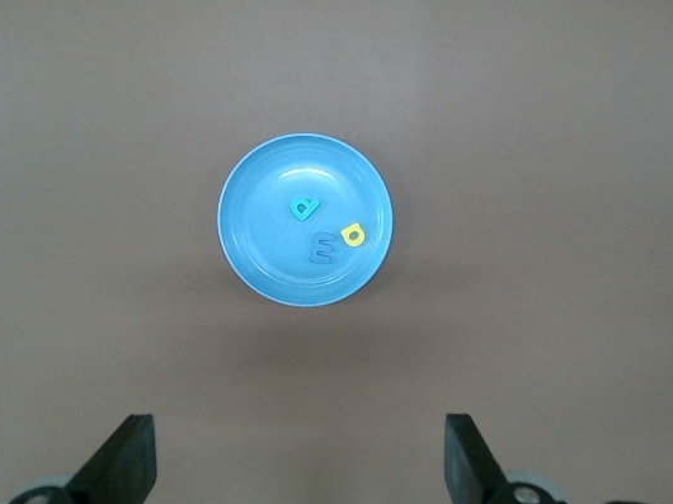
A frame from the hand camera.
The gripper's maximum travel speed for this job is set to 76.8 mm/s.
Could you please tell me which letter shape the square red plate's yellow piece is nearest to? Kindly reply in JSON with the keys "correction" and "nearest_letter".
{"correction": "The plate is round and blue, not square and red.", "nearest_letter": "E"}
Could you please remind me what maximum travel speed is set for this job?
76.8 mm/s
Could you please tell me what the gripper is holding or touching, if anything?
Nothing at all.
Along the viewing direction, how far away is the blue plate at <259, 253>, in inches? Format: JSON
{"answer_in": 22.8}
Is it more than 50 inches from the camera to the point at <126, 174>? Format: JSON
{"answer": false}
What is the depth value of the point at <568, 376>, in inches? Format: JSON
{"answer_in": 24.4}
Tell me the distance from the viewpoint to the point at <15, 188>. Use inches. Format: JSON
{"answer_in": 22.4}
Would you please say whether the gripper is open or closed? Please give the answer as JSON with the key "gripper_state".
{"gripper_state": "open"}
